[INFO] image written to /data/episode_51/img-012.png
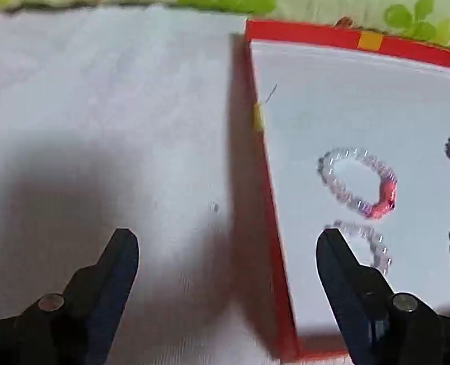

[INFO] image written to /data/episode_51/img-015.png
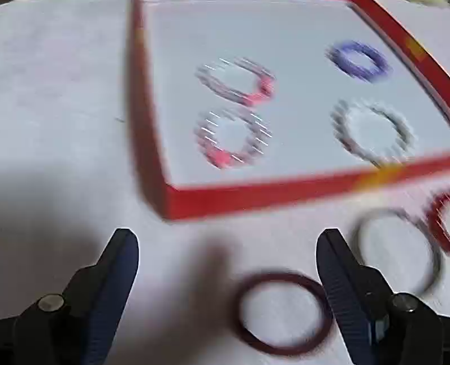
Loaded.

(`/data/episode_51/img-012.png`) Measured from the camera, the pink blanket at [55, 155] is 0.209 m away.
